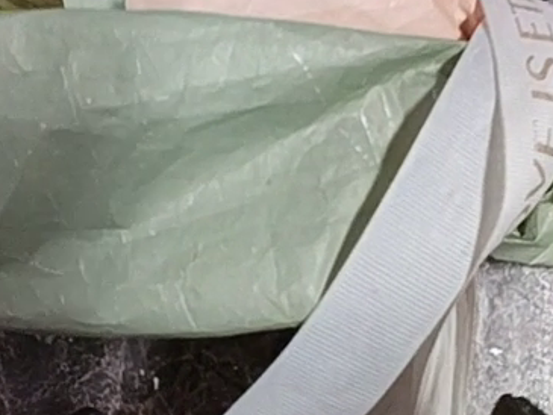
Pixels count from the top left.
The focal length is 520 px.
Operator: Pick the farther one: the spot at pixel (185,12) or the spot at pixel (528,333). Use a full sentence.
Robot: From the camera's viewpoint, the farther of the spot at pixel (185,12) and the spot at pixel (528,333) is the spot at pixel (528,333).
Operator: How far off is the spot at pixel (40,20) from whoever took this picture (centimetres)? Use a full sentence.
Robot: By my estimate, the spot at pixel (40,20) is 7.8 centimetres from the camera.
Operator: From where this photo was taken, how far away is the spot at pixel (20,347) (centimetres)? Use a full sentence.
Robot: The depth of the spot at pixel (20,347) is 14.3 centimetres.
Operator: Quick one: depth of the spot at pixel (17,211) (centimetres)? Use a full sentence.
Robot: The z-distance from the camera to the spot at pixel (17,211) is 8.6 centimetres.
Operator: How far back from the lens is the spot at pixel (328,64) (centimetres)? Use a full sentence.
Robot: The depth of the spot at pixel (328,64) is 9.3 centimetres.
